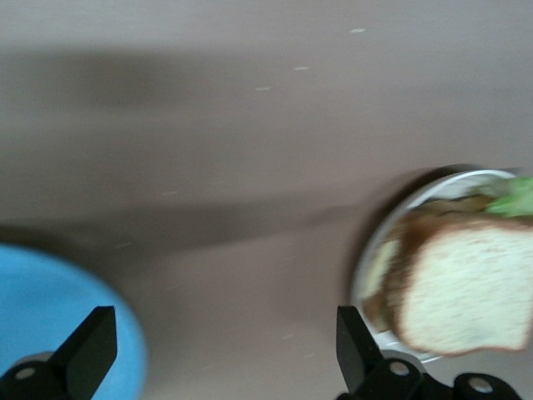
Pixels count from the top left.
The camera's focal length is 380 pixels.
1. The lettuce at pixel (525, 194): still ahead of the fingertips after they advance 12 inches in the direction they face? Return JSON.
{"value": false}
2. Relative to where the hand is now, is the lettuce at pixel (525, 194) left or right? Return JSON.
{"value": "right"}
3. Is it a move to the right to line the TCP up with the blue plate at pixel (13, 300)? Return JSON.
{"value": false}
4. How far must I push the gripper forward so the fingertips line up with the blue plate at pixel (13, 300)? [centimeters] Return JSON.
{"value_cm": 6.0}
